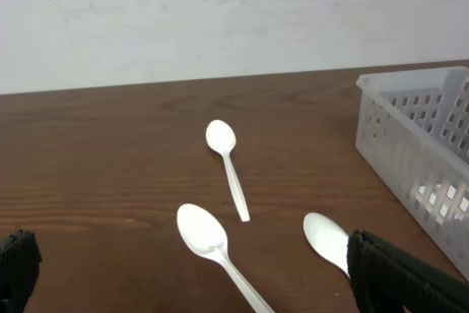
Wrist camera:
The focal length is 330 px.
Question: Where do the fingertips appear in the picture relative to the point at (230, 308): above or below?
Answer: above

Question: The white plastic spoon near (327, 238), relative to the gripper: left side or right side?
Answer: right

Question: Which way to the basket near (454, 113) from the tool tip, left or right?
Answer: right

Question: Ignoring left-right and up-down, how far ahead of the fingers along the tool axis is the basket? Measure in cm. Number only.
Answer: 27.7

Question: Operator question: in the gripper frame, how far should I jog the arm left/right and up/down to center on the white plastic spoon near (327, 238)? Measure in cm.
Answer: right: 12.2 and down: 13.7

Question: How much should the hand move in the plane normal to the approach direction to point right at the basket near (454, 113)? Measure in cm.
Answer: right: 30.5 and down: 7.2

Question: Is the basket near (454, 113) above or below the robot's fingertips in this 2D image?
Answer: above

